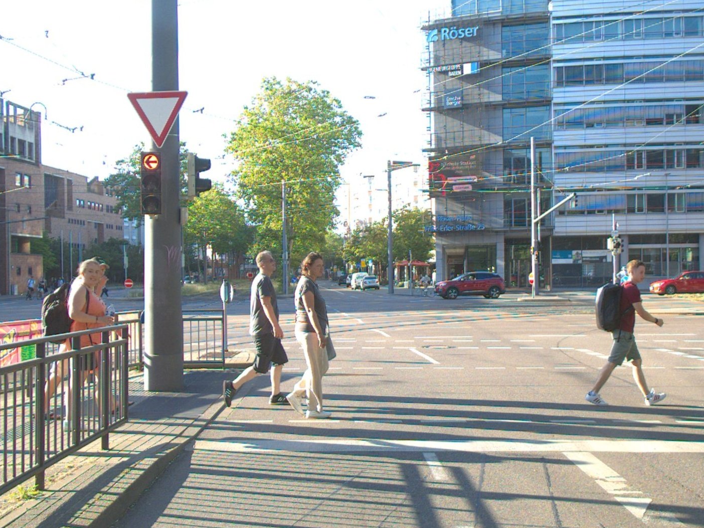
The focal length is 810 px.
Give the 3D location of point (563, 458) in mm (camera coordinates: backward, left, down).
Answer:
(-6934, -1818, 1594)

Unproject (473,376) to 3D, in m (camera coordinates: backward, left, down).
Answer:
(-12.45, -1.87, 1.65)

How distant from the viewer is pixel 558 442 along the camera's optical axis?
7546mm

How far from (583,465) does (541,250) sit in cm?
5747

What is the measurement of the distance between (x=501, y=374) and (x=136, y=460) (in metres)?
7.51

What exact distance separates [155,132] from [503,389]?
580cm

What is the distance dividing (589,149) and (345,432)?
59538 millimetres

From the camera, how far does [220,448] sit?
289 inches

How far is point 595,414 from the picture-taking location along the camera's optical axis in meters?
9.12

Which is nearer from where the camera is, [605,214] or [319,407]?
[319,407]

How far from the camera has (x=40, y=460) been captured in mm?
5410

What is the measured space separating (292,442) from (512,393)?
13.3 ft

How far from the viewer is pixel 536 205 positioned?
62304mm

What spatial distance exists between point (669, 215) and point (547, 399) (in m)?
57.1

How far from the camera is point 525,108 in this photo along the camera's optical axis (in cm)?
6640

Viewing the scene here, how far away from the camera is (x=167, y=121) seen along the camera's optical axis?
11123 millimetres

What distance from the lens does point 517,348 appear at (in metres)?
17.5

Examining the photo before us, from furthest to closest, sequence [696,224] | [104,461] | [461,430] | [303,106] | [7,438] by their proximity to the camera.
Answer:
1. [303,106]
2. [696,224]
3. [461,430]
4. [104,461]
5. [7,438]

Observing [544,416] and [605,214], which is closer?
[544,416]

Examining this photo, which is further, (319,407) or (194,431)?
(319,407)

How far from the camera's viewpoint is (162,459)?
6.61 m

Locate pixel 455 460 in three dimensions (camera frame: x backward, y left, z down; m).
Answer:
(-6.88, -0.88, 1.59)

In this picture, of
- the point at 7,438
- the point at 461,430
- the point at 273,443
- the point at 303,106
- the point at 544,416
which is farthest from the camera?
the point at 303,106
